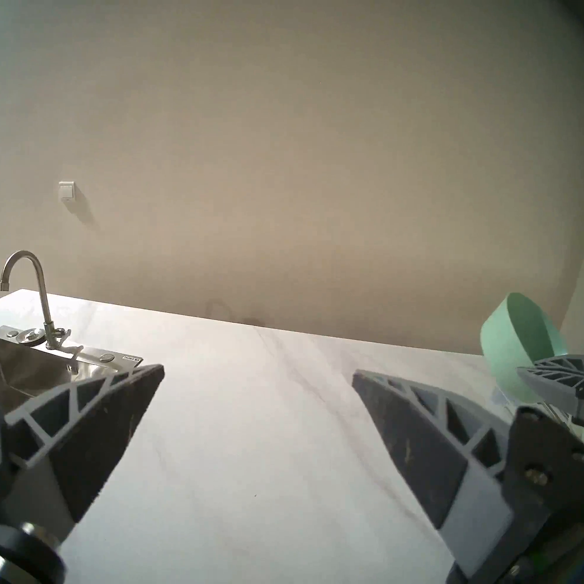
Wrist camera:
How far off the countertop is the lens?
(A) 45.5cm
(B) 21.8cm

A

